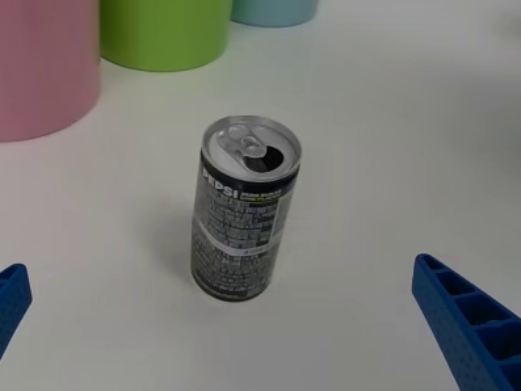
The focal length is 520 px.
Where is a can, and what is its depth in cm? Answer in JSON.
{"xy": [246, 210], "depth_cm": 26.0}
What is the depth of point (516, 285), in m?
0.336
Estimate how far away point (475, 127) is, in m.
0.479
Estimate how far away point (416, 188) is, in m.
0.404
